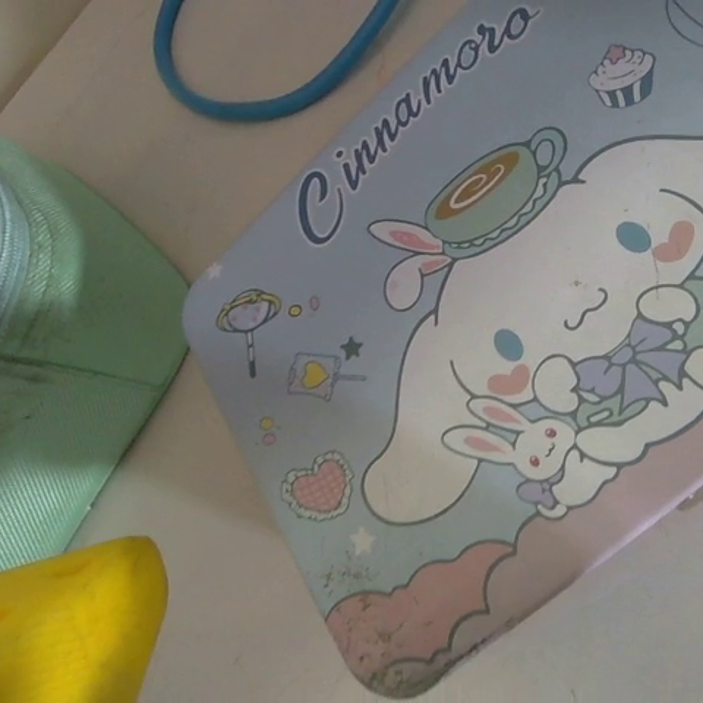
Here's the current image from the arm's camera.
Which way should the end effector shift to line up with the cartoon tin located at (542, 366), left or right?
Right.
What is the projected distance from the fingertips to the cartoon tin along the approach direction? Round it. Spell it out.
Four centimetres.
